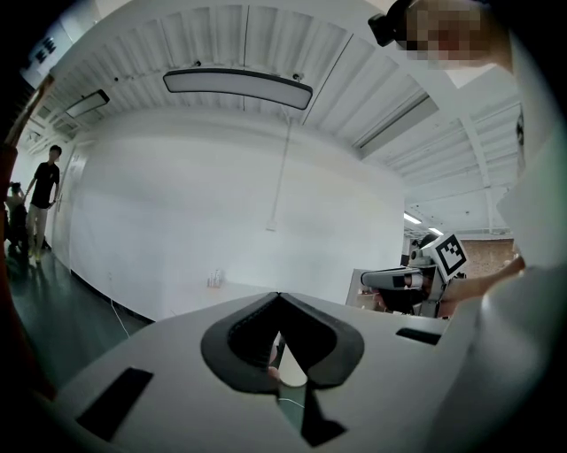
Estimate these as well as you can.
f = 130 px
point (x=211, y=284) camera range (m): 0.93
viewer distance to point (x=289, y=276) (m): 1.26
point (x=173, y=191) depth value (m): 1.06
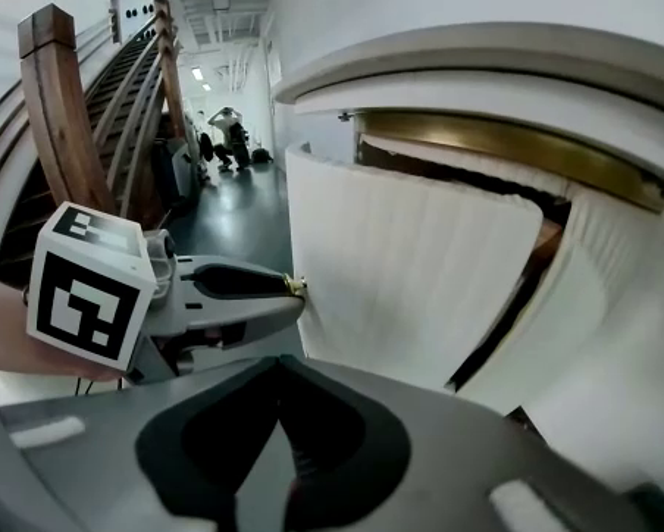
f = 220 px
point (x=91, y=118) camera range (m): 0.57
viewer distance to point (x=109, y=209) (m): 0.56
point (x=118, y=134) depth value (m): 0.73
